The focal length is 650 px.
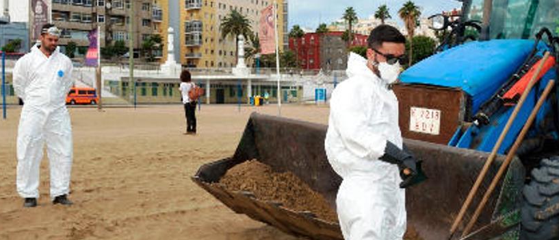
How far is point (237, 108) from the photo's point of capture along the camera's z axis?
49298 mm

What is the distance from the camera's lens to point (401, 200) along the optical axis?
3.71 metres

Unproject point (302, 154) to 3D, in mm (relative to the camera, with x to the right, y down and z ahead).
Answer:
(195, 304, 5783)

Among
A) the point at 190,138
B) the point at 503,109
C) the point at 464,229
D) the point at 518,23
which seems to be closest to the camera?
the point at 464,229

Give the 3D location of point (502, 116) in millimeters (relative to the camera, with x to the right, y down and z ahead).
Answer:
(1686, -31, 5082)

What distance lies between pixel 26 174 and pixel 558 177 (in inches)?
204

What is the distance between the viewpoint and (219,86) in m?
78.6

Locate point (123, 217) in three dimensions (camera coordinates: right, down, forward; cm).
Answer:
(-159, 99, 658)

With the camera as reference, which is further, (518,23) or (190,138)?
(190,138)

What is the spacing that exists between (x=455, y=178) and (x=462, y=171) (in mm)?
101

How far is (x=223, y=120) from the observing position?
92.8 ft

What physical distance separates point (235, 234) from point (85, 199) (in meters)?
2.42

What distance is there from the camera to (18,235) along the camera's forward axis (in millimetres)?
5747

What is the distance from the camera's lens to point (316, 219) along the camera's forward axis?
4430mm

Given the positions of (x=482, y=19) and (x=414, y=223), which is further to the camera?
(x=482, y=19)

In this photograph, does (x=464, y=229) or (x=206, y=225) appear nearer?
(x=464, y=229)

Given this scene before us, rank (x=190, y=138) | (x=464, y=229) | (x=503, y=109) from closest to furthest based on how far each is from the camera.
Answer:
1. (x=464, y=229)
2. (x=503, y=109)
3. (x=190, y=138)

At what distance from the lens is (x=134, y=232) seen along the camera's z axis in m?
5.97

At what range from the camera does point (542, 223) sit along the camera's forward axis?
4691 mm

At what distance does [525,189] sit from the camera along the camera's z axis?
15.8 feet

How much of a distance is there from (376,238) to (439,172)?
51.9 inches

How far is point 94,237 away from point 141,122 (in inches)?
801

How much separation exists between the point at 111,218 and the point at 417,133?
3175 mm
